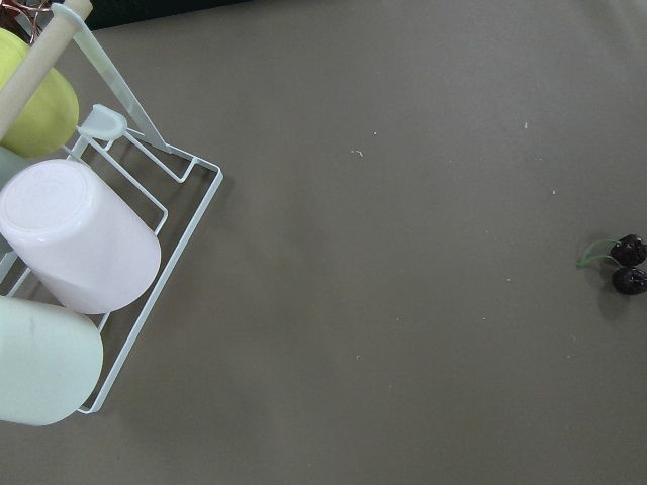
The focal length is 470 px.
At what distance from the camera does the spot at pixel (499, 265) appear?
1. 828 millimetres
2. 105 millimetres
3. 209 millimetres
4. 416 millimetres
4
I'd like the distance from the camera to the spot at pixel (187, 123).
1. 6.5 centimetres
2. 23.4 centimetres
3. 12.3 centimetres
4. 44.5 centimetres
4
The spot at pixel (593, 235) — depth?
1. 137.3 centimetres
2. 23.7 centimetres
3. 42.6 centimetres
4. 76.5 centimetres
3
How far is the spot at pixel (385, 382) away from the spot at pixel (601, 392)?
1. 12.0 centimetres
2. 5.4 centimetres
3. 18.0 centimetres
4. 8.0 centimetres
3
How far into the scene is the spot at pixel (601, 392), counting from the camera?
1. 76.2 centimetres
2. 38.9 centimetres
2
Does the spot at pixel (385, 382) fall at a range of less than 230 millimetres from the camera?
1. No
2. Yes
1
